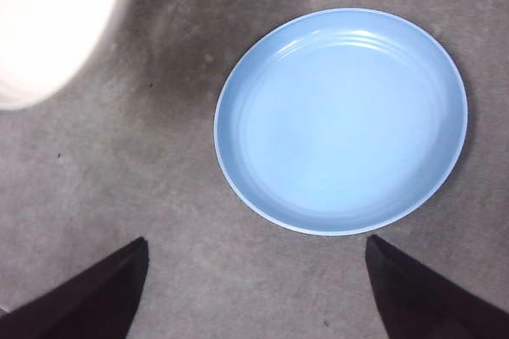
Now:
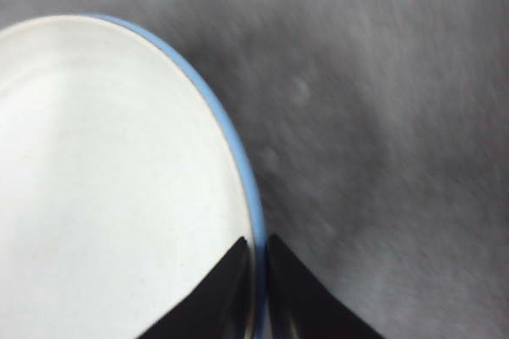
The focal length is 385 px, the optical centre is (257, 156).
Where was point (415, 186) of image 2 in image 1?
[494, 99]
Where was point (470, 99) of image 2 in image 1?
out of view
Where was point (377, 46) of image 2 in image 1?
[491, 15]
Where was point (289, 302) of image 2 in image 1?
on the gripper
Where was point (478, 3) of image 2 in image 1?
out of view
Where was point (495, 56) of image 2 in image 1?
out of view
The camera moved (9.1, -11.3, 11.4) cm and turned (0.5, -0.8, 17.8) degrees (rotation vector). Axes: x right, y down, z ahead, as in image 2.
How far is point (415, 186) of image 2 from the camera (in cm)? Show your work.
Match in image 1: (494, 99)
Lens distortion: small
With the camera's turn undone = (494, 99) rotated by (-0.5, 0.8, -17.8) degrees = (472, 31)
Parallax in y = 31 - 186 = -155 px
Pixels from centre = 31 - 156 = -125 px
Depth = (focal length × move down - pixels from centre × move ahead) / parallax = (385 × (-11.3) - (-125) × 11.4) / (-155) = (-4350.5 - (-1425)) / (-155) = -2925.5 / (-155) = 18.9 cm
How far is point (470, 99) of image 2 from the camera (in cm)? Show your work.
Match in image 1: out of view, so can't triangulate
Depth by eye ≈ 18.9 cm
